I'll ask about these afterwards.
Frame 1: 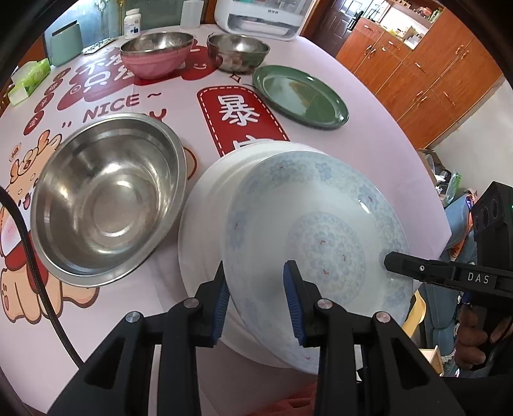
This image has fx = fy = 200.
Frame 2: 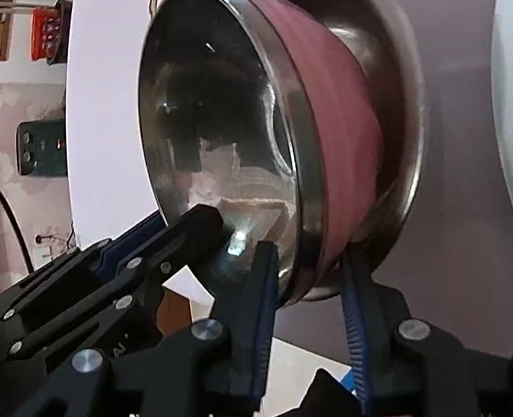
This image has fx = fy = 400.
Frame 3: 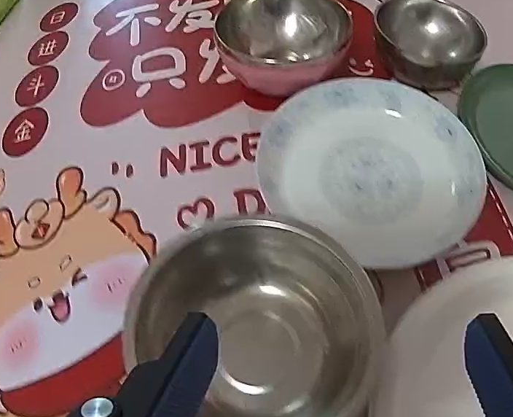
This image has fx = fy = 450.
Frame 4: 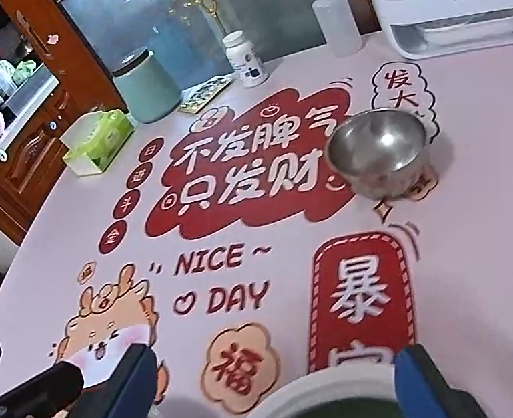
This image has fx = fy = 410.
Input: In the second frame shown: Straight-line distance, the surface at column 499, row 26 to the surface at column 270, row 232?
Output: roughly 12.8 centimeters
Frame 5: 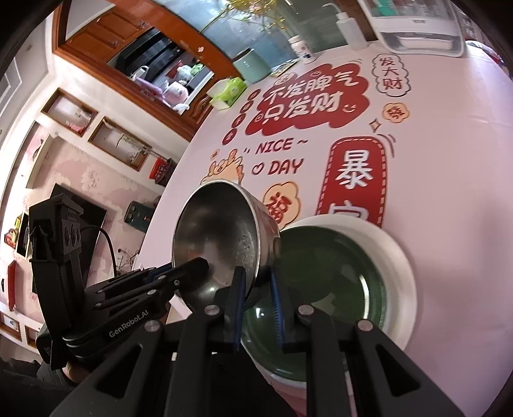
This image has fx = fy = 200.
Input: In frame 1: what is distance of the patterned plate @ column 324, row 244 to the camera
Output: roughly 15.9 centimeters
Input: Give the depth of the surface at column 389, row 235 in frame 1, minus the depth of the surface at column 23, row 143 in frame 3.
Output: -24.1 centimeters
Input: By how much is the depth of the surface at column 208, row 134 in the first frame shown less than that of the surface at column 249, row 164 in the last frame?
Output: 19.6 centimeters
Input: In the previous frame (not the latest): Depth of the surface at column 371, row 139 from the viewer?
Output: roughly 43.1 centimeters
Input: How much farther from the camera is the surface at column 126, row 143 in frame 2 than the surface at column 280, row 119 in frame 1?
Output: 11.9 centimeters
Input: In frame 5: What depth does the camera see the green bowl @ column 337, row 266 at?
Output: roughly 18.6 centimeters
